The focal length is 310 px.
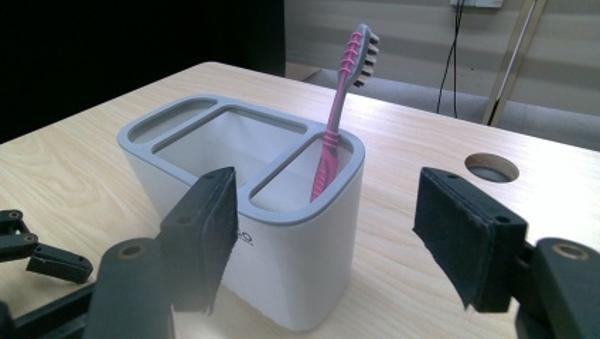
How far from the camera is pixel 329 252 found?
15.9cm

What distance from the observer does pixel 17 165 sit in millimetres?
377

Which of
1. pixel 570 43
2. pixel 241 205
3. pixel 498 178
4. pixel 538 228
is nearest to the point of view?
pixel 241 205

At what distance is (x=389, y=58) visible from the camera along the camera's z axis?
1452mm

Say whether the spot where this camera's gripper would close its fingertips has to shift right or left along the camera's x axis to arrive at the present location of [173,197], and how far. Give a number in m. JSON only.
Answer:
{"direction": "left", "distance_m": 0.081}

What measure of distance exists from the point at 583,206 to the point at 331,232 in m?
0.265

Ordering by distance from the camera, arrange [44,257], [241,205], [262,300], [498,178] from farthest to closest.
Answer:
[498,178] > [44,257] > [262,300] > [241,205]

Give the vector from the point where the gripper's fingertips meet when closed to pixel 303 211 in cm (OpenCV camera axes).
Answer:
(-0.7, 1.1, 1.7)

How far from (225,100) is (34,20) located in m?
0.916

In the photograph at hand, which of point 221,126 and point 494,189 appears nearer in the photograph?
point 221,126

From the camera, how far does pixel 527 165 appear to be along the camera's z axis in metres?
0.317

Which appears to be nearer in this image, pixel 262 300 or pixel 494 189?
pixel 262 300

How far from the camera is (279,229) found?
12.8 cm

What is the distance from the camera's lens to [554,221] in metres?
0.260

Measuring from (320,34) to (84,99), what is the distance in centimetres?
111.4

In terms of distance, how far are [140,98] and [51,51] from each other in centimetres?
56.5

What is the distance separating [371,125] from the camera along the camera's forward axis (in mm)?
398

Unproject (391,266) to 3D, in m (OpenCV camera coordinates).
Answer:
(0.070, 0.075, 0.236)

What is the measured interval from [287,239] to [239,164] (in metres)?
0.135

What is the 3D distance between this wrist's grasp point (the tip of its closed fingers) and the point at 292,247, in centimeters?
4.0

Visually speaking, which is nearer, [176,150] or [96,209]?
[176,150]

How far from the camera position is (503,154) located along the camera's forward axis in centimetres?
33.4

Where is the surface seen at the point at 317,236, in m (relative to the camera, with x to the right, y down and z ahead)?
(0.008, 0.031, 0.140)

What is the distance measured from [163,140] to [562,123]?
1.911 meters

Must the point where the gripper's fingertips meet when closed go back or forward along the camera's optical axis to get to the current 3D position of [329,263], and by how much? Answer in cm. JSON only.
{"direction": "forward", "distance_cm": 5.3}

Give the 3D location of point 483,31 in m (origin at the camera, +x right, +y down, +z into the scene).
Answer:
(0.717, -0.537, 1.191)

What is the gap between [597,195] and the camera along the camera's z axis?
11.01 inches
